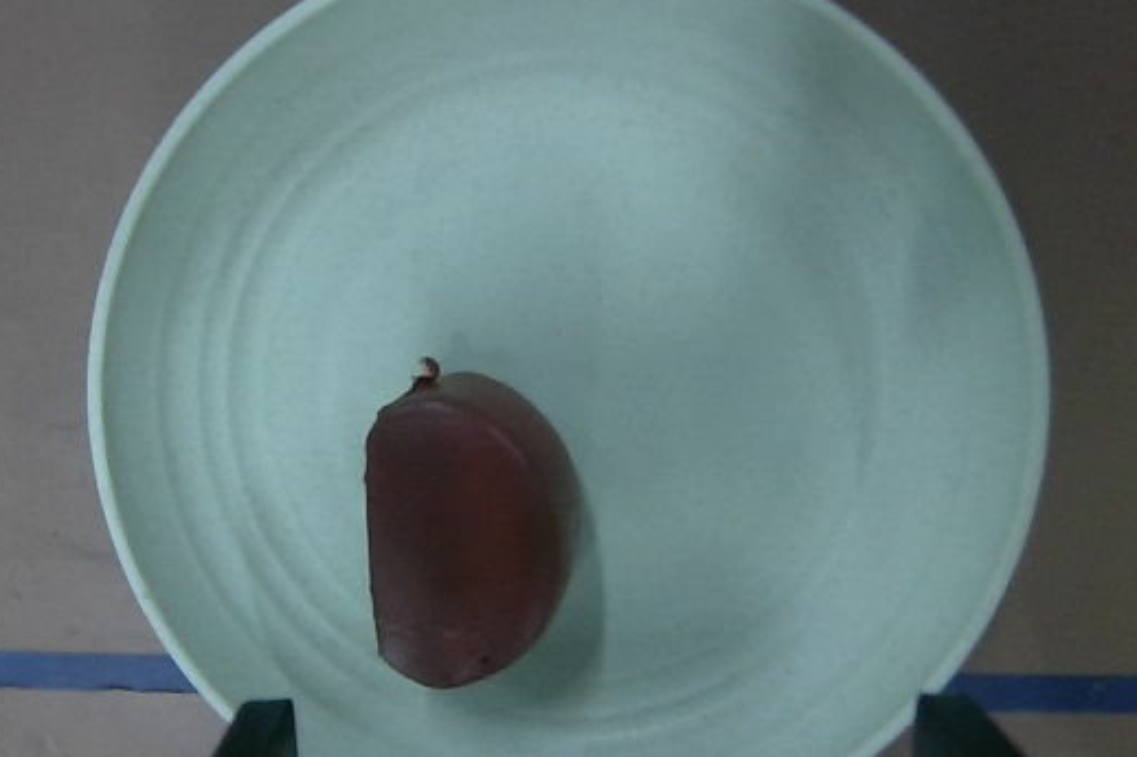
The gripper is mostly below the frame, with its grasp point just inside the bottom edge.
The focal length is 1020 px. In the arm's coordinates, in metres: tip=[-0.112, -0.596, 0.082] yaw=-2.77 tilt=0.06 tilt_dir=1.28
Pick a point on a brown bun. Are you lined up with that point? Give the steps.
Brown bun: pixel (466, 529)
Spot straight below the gripper: (585, 548)
Gap right in the picture ≈ -0.025 m
Gap up in the picture ≈ 0.018 m
Picture right, in the arm's axes = (cos(yaw), sin(yaw)) = (cos(-2.77), sin(-2.77)) = (-0.932, -0.363)
Picture up, in the arm's axes = (-sin(yaw), cos(yaw)) = (0.363, -0.932)
Move = gap right × picture right + gap up × picture up = -0.025 × (-0.932, -0.363) + 0.018 × (0.363, -0.932) = (0.030, -0.008) m
New position = tip + move = (-0.112, -0.596) + (0.030, -0.008) = (-0.082, -0.604) m
Distance to move = √(0.030² + (-0.008)²) = 0.031 m
Lined up (within 0.02 m)? 0.031 ≥ 0.02, so no
